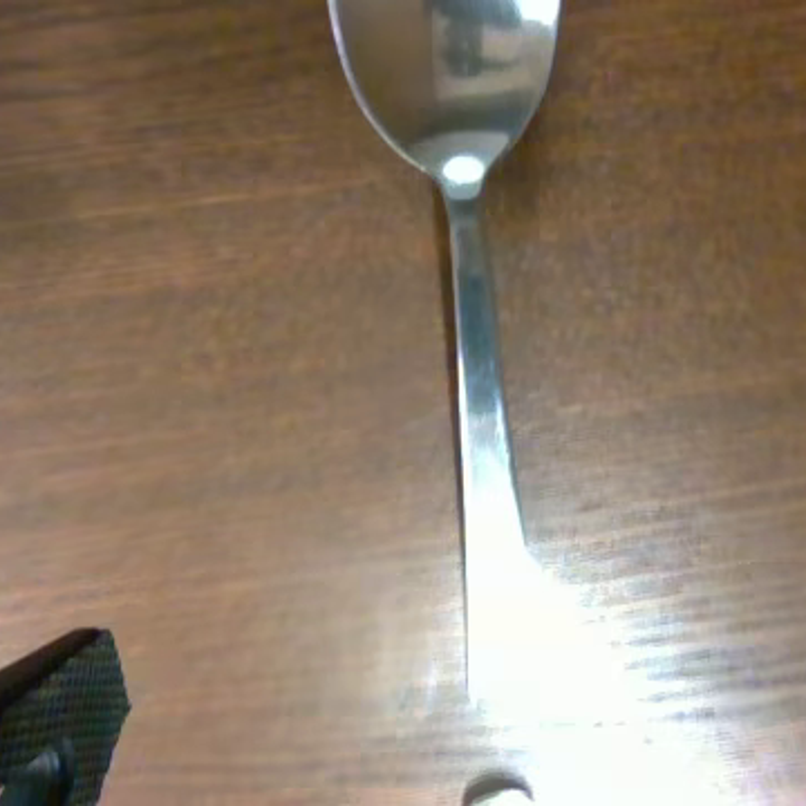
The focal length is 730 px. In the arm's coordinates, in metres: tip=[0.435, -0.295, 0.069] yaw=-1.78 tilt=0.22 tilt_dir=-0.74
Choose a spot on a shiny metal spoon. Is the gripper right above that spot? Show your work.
Shiny metal spoon: pixel (446, 57)
Spot straight below the gripper: (426, 480)
Error right in the picture ≈ 0.003 m
Error up in the picture ≈ 0.086 m
Picture right, in the arm's axes = (cos(yaw), sin(yaw)) = (cos(-1.78), sin(-1.78)) = (-0.208, -0.978)
Picture up, in the arm's axes = (-sin(yaw), cos(yaw)) = (0.978, -0.208)
Move = error right × picture right + error up × picture up = 0.003 × (-0.208, -0.978) + 0.086 × (0.978, -0.208) = (0.083, -0.021) m
New position = tip + move = (0.435, -0.295) + (0.083, -0.021) = (0.518, -0.316) m
Distance to move = √(0.083² + (-0.021)²) = 0.086 m
Lined up (within 0.02 m)? 0.086 ≥ 0.02, so no
